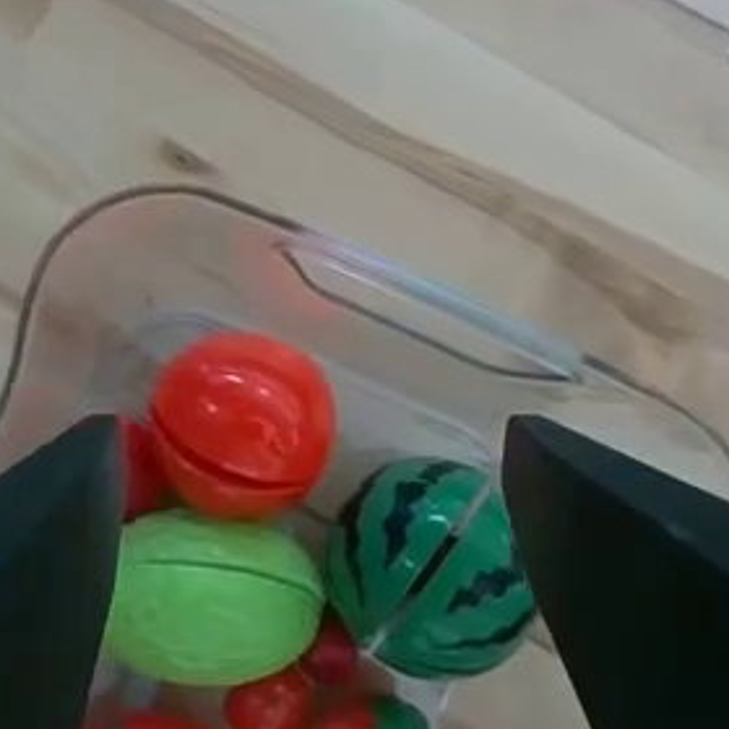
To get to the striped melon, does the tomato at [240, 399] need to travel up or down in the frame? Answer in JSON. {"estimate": "down"}
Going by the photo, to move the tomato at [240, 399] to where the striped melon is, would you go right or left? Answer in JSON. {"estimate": "right"}
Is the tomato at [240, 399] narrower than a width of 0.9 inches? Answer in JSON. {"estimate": false}
